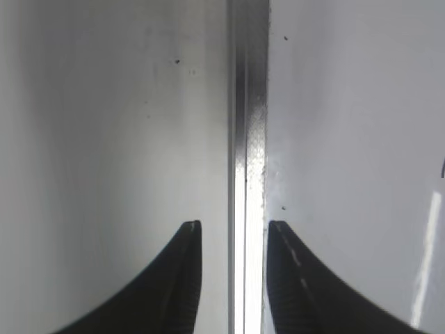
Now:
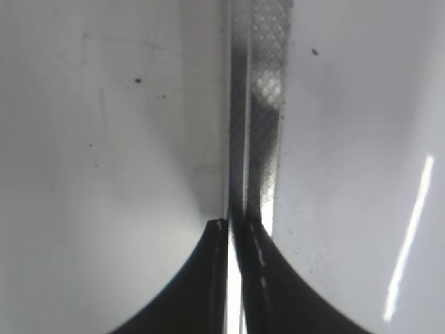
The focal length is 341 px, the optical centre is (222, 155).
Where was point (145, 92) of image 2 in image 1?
[182, 68]
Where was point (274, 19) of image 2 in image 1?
[258, 23]
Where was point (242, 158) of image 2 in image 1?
[241, 112]
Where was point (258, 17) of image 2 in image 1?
[248, 22]
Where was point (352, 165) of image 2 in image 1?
[312, 116]
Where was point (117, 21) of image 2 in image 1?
[168, 25]
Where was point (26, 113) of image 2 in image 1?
[110, 81]
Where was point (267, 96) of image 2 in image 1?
[256, 70]
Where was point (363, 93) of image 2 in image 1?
[314, 68]
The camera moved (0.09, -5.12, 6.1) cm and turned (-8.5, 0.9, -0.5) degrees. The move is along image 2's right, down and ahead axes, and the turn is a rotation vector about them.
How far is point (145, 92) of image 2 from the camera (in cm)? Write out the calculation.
Same point in image 1: (182, 68)
Lens distortion: small
With the camera's turn undone = (182, 68) rotated by (8.5, -0.9, 0.5) degrees = (175, 11)
Parallax in y = 11 − 92 = -81 px
Pixels from centre = 11 − 155 = -144 px
Depth = (focal length × move down − pixels from centre × move ahead) ÷ parallax = (341 × (-5.12) − (-144) × 6.1) ÷ (-81) = (-1745.92 − (-878.4)) ÷ (-81) = -867.52 ÷ (-81) = 10.7 cm
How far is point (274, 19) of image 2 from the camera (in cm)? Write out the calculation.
Same point in image 1: (258, 23)
Lens distortion: small
With the camera's turn undone = (258, 23) rotated by (8.5, -0.9, 0.5) degrees = (256, -39)
Parallax in y = -39 − 19 = -58 px
Pixels from centre = -39 − 155 = -194 px
Depth = (focal length × move down − pixels from centre × move ahead) ÷ parallax = (341 × (-5.12) − (-194) × 6.1) ÷ (-58) = (-1745.92 − (-1183.4)) ÷ (-58) = -562.52 ÷ (-58) = 9.7 cm
